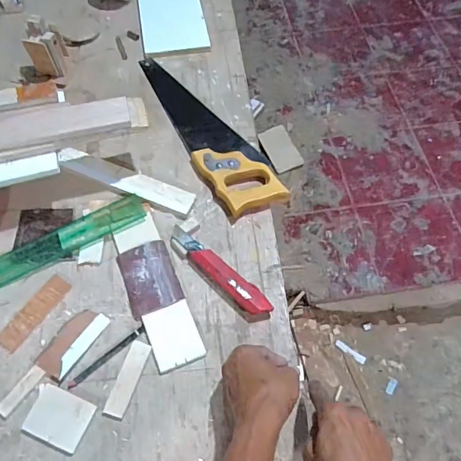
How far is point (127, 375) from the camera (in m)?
0.516
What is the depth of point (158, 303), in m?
0.570
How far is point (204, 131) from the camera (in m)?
0.711
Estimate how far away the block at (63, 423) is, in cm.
49.4
